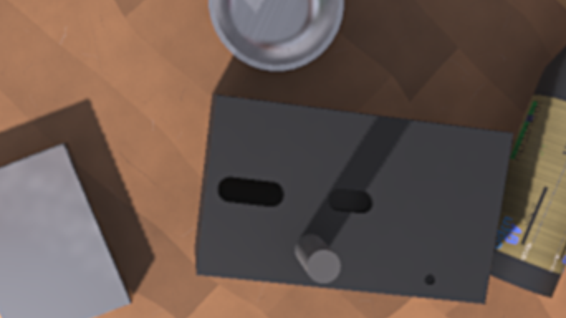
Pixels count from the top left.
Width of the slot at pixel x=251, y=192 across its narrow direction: 1.3 cm
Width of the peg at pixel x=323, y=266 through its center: 1.6 cm
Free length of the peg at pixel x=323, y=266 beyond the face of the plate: 4.5 cm
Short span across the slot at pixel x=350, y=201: 1.2 cm
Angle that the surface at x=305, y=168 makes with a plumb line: 90°
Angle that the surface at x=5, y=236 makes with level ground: 0°
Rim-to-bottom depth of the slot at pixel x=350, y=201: 1.2 cm
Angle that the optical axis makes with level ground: 82°
